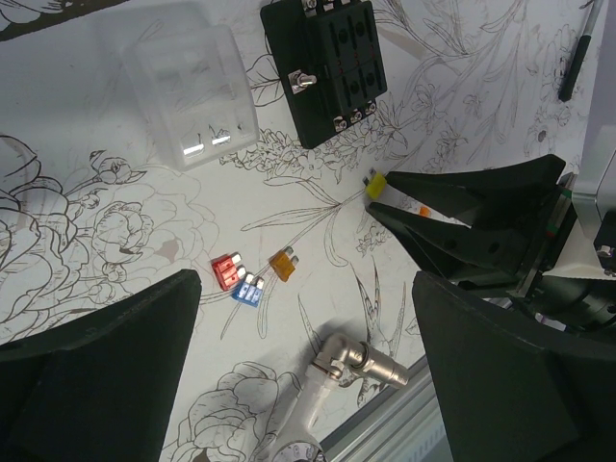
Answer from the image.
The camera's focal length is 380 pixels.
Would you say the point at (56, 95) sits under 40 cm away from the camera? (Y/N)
Y.

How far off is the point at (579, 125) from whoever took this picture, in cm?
55.8 cm.

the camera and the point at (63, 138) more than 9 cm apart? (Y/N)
Y.

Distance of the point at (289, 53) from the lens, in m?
0.219 m.

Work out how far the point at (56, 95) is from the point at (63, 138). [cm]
1.8 cm.

